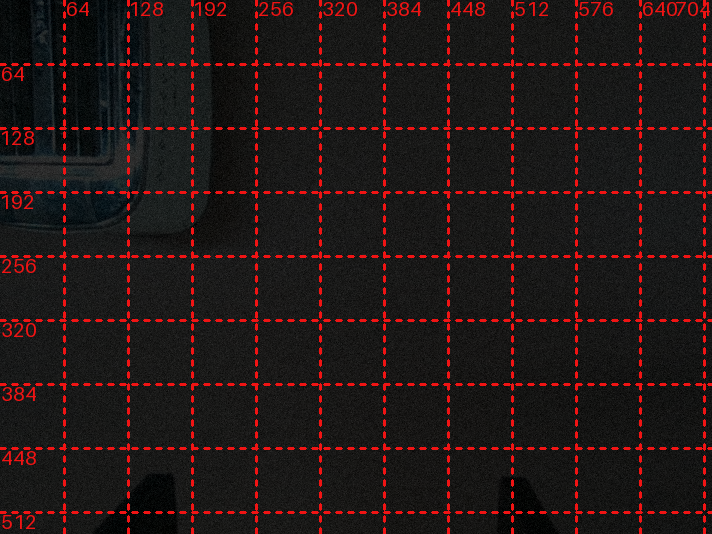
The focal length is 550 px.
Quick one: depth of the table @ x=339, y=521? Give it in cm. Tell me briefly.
Approximately 61 cm.
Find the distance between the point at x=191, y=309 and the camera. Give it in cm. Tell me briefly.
Somewhere near 61 cm.
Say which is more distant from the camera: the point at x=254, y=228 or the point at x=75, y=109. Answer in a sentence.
The point at x=254, y=228 lies farther out.
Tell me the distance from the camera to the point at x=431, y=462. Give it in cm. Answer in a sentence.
The point at x=431, y=462 sits about 60 cm away.
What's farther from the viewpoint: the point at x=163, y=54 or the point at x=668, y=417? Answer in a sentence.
The point at x=668, y=417 is deeper.
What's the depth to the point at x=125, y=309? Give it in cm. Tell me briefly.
Maybe 62 cm.
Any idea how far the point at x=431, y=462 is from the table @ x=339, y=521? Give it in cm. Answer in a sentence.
I'd say 13 cm.
